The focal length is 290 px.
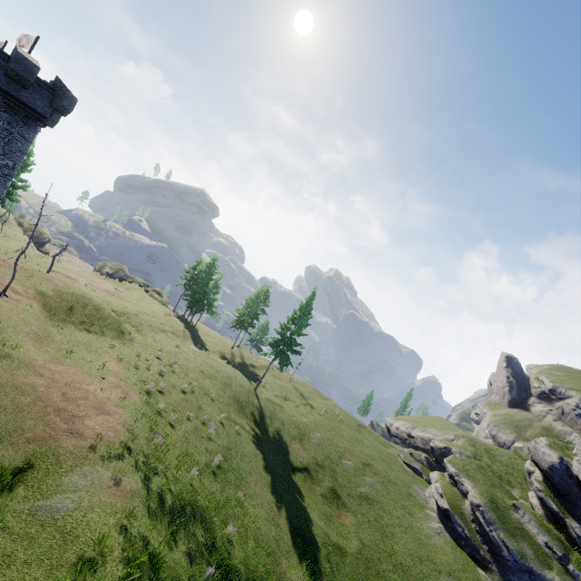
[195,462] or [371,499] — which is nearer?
[195,462]

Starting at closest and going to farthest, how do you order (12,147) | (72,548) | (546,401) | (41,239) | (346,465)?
(72,548)
(12,147)
(346,465)
(546,401)
(41,239)

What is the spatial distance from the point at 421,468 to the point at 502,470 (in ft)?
31.8

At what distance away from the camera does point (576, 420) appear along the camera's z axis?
164 feet

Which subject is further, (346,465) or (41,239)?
(41,239)

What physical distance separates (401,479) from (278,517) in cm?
2193

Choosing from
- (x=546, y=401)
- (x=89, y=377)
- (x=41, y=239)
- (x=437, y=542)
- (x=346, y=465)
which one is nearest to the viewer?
(x=89, y=377)

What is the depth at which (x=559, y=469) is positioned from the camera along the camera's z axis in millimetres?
29531

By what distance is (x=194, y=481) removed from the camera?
17.1 metres

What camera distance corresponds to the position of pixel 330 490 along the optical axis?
2877 centimetres

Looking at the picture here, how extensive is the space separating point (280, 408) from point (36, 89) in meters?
38.4

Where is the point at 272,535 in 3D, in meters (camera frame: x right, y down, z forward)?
(-1.15, 15.95, 18.94)

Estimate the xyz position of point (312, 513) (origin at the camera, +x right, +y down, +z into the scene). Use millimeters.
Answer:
(1871, 18748, 24438)

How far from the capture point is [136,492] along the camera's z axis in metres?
12.4

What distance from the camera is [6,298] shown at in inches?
814

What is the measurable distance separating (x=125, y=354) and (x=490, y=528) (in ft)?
121

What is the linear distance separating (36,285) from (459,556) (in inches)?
1765

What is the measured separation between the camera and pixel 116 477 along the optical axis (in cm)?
1230

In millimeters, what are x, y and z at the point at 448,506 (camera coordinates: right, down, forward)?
(16240, 22231, 29953)

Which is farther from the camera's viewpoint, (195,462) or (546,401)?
(546,401)

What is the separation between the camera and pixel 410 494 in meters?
33.4

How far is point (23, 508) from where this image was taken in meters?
9.84

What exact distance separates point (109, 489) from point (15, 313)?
15461 millimetres
